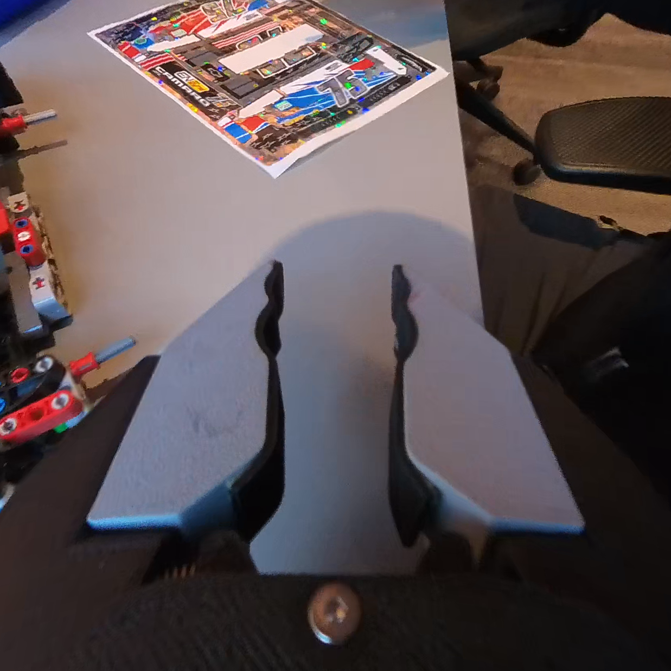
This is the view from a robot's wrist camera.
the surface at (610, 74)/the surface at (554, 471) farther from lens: surface at (610, 74)
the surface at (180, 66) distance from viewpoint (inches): 11.2
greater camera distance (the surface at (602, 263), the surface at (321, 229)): surface at (602, 263)
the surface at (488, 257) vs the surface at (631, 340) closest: surface at (631, 340)
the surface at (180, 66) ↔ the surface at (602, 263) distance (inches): 13.2
